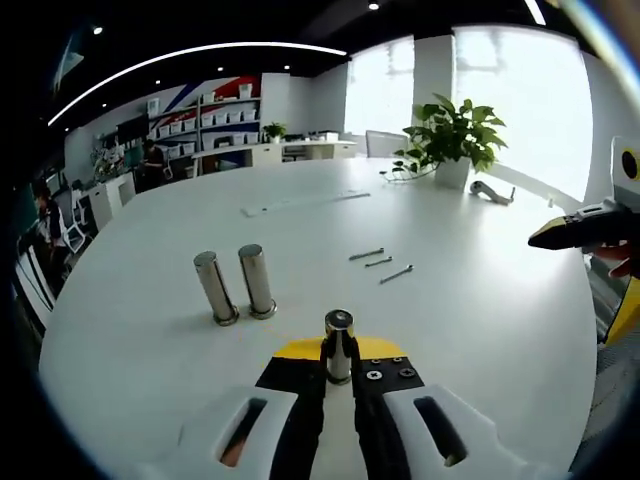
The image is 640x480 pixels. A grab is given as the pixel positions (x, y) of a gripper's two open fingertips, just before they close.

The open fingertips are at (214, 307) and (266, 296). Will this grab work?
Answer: No

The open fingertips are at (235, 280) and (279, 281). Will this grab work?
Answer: Yes

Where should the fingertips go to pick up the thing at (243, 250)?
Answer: [[232, 286], [280, 276]]

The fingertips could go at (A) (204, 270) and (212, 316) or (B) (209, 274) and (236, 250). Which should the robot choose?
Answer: A

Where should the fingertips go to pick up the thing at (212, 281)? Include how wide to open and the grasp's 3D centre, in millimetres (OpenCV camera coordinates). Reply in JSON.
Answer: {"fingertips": [[197, 303], [230, 272]], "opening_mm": 44, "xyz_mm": [-99, 35, 154]}

